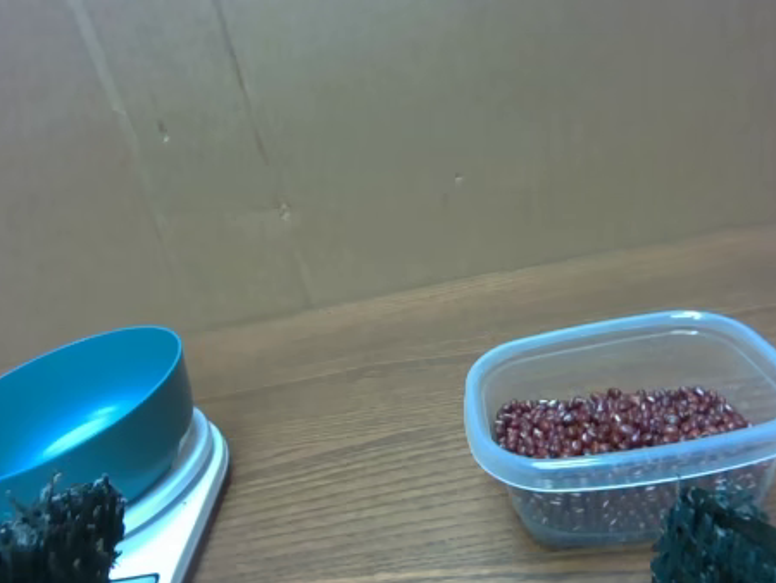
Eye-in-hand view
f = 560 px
[request] Distance, please: fingertips to the scale located at (169,514).
A: 30.9 cm B: 62.9 cm
[reply] A: 30.9 cm
